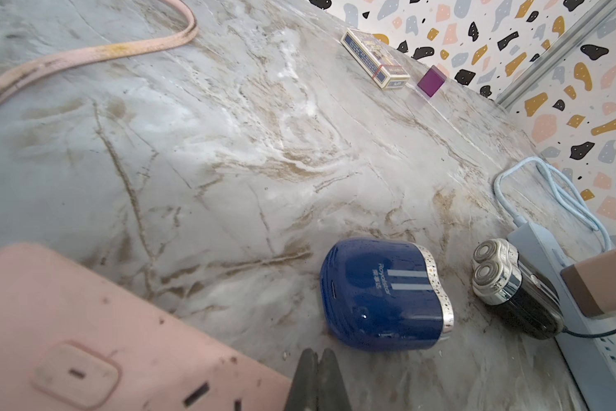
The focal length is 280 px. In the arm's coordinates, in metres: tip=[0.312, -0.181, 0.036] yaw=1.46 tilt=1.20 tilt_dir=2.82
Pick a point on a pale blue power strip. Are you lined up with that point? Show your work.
Pale blue power strip: at (614, 359)
Where the gripper would land, going straight down: (280, 379)
Gap right in the image ≈ 0.268 m
Gap up in the image ≈ 0.029 m
Image right, in the arm's axes = (cos(yaw), sin(yaw)) = (cos(1.46), sin(1.46)) = (0.111, 0.994)
Image up, in the arm's axes = (-sin(yaw), cos(yaw)) = (-0.994, 0.111)
Move = gap right · image right + gap up · image up = 0.268 · (0.111, 0.994) + 0.029 · (-0.994, 0.111) = (0.001, 0.270) m
Target = tip + move = (0.312, -0.181) + (0.001, 0.270) = (0.313, 0.089) m
Distance to move = √(0.001² + 0.270²) = 0.270 m
Lined up (within 0.02 m)? 0.270 ≥ 0.02, so no
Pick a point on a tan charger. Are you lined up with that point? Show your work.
Tan charger: at (606, 283)
Where the gripper would land, going straight down: (280, 379)
Gap right in the image ≈ 0.251 m
Gap up in the image ≈ 0.074 m
Image right, in the arm's axes = (cos(yaw), sin(yaw)) = (cos(1.46), sin(1.46)) = (0.111, 0.994)
Image up, in the arm's axes = (-sin(yaw), cos(yaw)) = (-0.994, 0.111)
Move = gap right · image right + gap up · image up = 0.251 · (0.111, 0.994) + 0.074 · (-0.994, 0.111) = (-0.046, 0.258) m
Target = tip + move = (0.312, -0.181) + (-0.046, 0.258) = (0.266, 0.077) m
Distance to move = √((-0.046)² + 0.258²) = 0.262 m
Lined up (within 0.02 m)? 0.262 ≥ 0.02, so no
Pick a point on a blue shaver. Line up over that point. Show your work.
Blue shaver: at (381, 295)
Where the gripper would land, going straight down: (280, 379)
Gap right in the image ≈ 0.036 m
Gap up in the image ≈ 0.031 m
Image right, in the arm's axes = (cos(yaw), sin(yaw)) = (cos(1.46), sin(1.46)) = (0.111, 0.994)
Image up, in the arm's axes = (-sin(yaw), cos(yaw)) = (-0.994, 0.111)
Move = gap right · image right + gap up · image up = 0.036 · (0.111, 0.994) + 0.031 · (-0.994, 0.111) = (-0.027, 0.039) m
Target = tip + move = (0.312, -0.181) + (-0.027, 0.039) = (0.285, -0.142) m
Distance to move = √((-0.027)² + 0.039²) = 0.047 m
Already lined up (within 0.02 m)? 0.047 ≥ 0.02, so no
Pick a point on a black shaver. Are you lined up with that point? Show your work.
Black shaver: at (516, 292)
Where the gripper would land, going straight down: (280, 379)
Gap right in the image ≈ 0.163 m
Gap up in the image ≈ 0.059 m
Image right, in the arm's axes = (cos(yaw), sin(yaw)) = (cos(1.46), sin(1.46)) = (0.111, 0.994)
Image up, in the arm's axes = (-sin(yaw), cos(yaw)) = (-0.994, 0.111)
Move = gap right · image right + gap up · image up = 0.163 · (0.111, 0.994) + 0.059 · (-0.994, 0.111) = (-0.041, 0.169) m
Target = tip + move = (0.312, -0.181) + (-0.041, 0.169) = (0.271, -0.012) m
Distance to move = √((-0.041)² + 0.169²) = 0.174 m
Lined up (within 0.02 m)? 0.174 ≥ 0.02, so no
